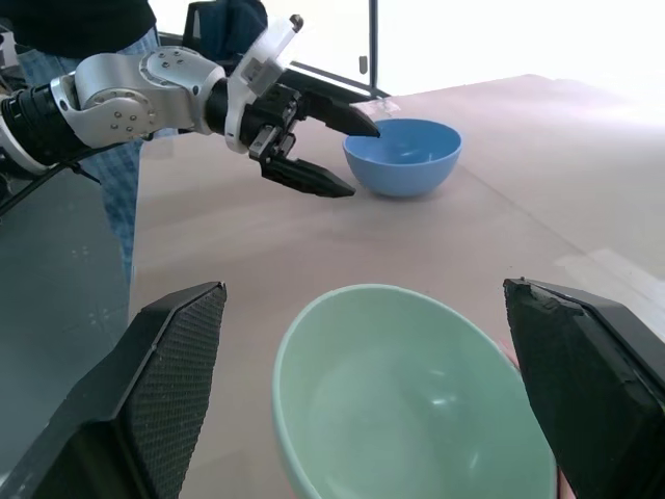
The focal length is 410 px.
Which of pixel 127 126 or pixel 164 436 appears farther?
pixel 127 126

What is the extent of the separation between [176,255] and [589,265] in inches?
14.88

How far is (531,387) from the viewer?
0.088 metres

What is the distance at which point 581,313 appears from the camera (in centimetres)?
7.2

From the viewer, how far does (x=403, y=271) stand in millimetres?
357

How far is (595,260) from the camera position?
0.359 m

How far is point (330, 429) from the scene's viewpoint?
0.704 ft

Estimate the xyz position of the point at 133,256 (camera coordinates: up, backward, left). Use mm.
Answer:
(-7, -397, 188)

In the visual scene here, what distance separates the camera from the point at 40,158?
33.4 cm

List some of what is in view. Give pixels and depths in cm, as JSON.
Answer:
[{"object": "green bowl", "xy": [416, 395], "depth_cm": 22.7}]

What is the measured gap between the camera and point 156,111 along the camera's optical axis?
33.6 centimetres

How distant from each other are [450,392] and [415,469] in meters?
0.043

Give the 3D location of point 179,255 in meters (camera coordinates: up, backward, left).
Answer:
(-0.006, -0.396, 0.143)

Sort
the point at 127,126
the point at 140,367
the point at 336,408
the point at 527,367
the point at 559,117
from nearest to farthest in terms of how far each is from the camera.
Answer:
the point at 140,367, the point at 527,367, the point at 336,408, the point at 127,126, the point at 559,117

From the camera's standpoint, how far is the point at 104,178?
86.5 centimetres

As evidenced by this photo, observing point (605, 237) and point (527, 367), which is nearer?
point (527, 367)

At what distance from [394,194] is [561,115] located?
388mm

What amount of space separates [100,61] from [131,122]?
5.0 centimetres
